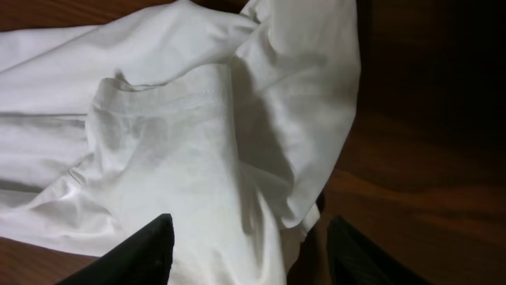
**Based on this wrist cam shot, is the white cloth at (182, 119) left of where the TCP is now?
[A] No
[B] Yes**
B

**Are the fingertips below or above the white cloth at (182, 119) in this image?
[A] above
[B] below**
B

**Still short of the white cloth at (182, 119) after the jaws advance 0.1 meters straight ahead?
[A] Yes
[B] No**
B

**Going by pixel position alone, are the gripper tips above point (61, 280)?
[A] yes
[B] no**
A

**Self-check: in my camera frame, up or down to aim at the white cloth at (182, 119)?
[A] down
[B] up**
B

